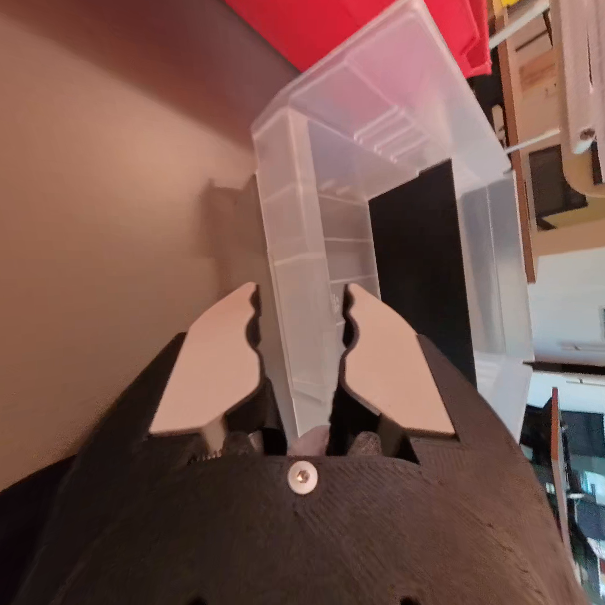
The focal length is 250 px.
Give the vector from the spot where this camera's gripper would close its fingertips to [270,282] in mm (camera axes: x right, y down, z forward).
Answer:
(-20, -5, 18)

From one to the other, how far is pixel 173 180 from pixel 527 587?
16.6 cm

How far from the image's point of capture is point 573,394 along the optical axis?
3.71 m

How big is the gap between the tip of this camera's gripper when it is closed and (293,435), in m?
0.10

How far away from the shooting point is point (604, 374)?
11.553ft

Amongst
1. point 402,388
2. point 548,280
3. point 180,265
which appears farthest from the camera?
point 548,280

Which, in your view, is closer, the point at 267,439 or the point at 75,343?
the point at 75,343

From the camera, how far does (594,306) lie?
3.36 metres

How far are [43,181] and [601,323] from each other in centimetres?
523.3

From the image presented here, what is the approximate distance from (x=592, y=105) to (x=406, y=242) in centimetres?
29.9

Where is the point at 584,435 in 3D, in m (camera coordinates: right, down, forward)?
(2.342, 1.108, 2.107)

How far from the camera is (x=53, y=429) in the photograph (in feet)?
0.29

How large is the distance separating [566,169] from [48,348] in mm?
505

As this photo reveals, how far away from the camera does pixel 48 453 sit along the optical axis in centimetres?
8.9

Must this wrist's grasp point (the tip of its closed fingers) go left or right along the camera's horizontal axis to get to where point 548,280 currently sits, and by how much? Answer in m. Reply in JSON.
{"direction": "right", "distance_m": 3.454}

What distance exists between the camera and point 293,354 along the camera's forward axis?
0.14 metres

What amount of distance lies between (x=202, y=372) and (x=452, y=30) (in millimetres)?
236

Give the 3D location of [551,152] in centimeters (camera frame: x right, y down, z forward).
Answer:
(164.6, -99.0, 167.7)

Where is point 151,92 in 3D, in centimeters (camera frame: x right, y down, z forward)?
(-7.2, -10.0, 12.0)

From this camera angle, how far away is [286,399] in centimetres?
16.3

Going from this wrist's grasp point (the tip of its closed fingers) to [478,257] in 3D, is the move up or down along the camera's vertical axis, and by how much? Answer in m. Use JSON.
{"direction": "up", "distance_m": 0.045}

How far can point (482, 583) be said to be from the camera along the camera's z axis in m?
0.04

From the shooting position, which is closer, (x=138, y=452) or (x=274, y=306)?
(x=138, y=452)

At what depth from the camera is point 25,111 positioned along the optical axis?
0.09 meters

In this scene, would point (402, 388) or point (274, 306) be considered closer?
point (402, 388)

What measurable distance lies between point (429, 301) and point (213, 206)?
6.93 inches

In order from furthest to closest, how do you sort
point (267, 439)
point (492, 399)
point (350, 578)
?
point (492, 399) → point (267, 439) → point (350, 578)
